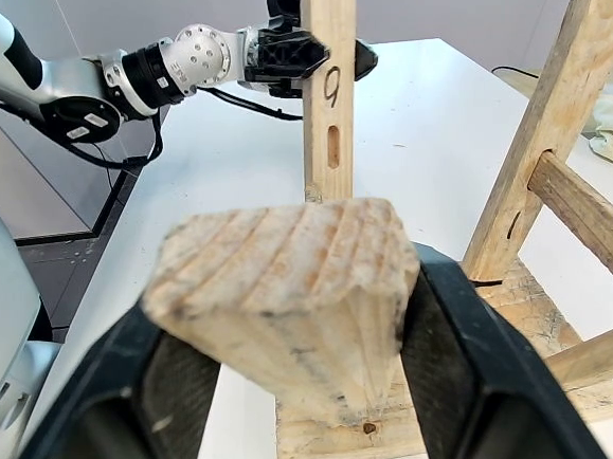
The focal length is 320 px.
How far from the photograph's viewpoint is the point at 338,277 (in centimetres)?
6.2

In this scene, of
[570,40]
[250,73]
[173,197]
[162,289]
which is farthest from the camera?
[173,197]

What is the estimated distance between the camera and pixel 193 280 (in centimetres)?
6.1

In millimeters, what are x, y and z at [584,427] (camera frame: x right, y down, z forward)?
(43, 31, 48)

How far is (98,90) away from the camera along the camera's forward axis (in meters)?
0.326

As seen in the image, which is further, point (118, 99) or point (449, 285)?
point (118, 99)

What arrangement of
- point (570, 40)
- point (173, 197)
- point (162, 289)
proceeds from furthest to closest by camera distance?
point (173, 197), point (570, 40), point (162, 289)

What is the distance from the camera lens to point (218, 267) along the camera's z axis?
0.208ft

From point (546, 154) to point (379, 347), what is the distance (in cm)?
21.0

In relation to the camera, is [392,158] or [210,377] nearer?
[210,377]

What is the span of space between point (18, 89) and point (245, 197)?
247mm

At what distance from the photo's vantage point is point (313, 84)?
0.872 ft

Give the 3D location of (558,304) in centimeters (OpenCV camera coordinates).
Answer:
(22.8, 6.8, 29.1)

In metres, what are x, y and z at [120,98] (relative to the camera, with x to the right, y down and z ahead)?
(-0.195, -0.137, 0.339)

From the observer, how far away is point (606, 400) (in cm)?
22.2

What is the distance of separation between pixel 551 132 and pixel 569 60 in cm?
4.3

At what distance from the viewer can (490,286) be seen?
0.293 m

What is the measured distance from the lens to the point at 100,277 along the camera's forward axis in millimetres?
349

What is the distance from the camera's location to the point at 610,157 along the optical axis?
1.478 feet

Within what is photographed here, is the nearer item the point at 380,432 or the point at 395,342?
the point at 395,342

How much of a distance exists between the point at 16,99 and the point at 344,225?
1.215 ft

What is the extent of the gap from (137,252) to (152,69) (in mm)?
199

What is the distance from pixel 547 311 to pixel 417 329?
274 mm
